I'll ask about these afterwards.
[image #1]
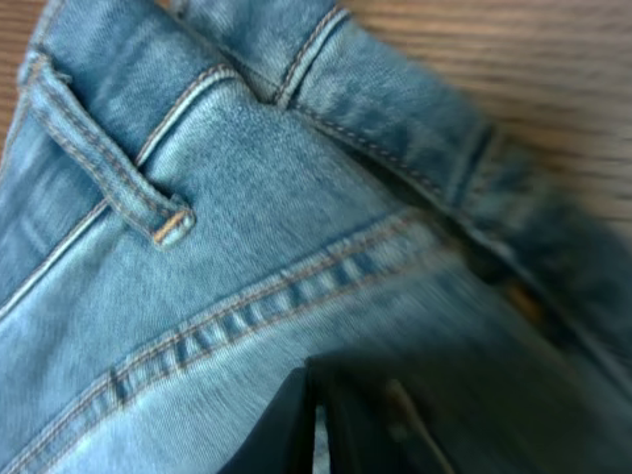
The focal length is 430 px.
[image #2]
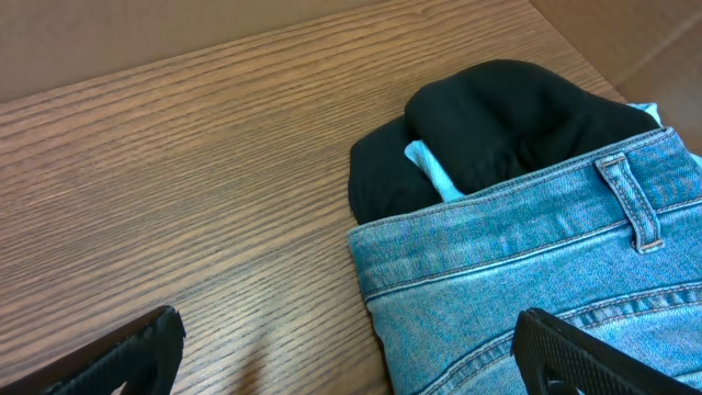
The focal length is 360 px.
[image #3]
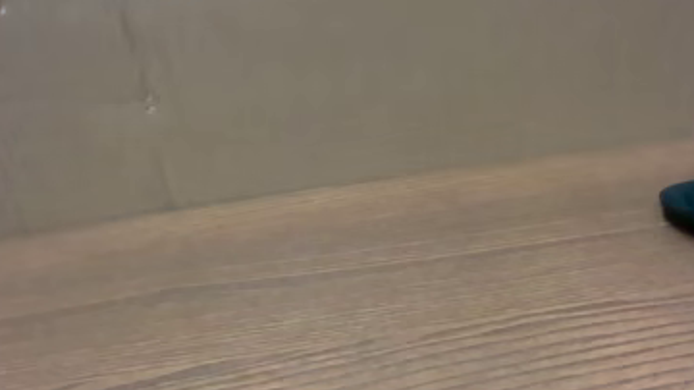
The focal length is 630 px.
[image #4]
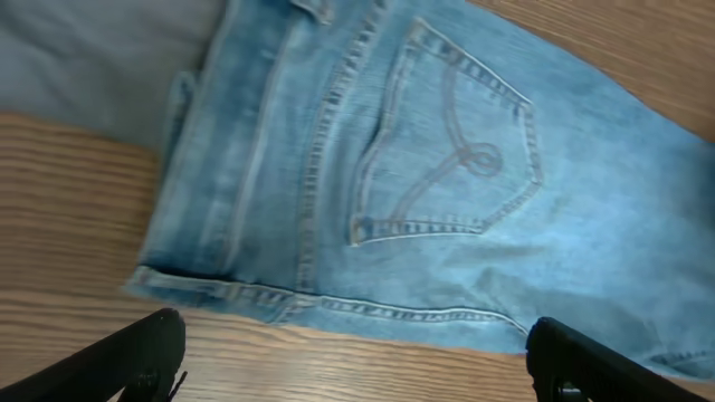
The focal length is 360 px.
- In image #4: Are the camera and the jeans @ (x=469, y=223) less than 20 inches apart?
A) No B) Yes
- B)
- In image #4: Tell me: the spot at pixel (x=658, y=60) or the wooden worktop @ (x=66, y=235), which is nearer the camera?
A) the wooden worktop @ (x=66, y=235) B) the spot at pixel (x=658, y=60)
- A)
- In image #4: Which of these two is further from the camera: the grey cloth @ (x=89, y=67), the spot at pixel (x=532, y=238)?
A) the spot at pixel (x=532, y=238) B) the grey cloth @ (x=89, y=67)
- A)
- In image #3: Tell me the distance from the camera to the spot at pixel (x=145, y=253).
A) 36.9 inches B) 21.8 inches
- B)
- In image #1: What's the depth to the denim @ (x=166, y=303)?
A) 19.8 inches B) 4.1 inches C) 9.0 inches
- B)
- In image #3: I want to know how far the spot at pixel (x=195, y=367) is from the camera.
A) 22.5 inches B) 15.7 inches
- B)
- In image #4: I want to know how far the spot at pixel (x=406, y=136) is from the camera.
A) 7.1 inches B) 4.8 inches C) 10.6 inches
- C)
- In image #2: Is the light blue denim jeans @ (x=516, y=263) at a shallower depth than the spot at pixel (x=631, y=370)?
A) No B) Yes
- A)
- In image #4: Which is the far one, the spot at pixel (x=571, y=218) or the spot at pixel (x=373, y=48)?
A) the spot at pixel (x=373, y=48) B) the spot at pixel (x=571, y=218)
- B)
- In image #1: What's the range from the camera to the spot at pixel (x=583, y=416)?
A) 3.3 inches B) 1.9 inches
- A)
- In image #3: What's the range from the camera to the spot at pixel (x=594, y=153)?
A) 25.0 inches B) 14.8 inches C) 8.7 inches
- A)
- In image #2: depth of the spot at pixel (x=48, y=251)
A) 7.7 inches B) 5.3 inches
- A)
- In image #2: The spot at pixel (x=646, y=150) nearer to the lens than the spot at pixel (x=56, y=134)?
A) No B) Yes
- B)
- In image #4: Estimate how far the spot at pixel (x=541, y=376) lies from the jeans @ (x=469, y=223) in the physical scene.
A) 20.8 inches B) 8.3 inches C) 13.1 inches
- B)
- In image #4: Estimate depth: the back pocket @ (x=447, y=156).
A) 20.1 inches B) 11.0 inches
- B)
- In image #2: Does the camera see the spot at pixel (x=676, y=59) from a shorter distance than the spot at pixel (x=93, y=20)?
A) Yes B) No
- B)
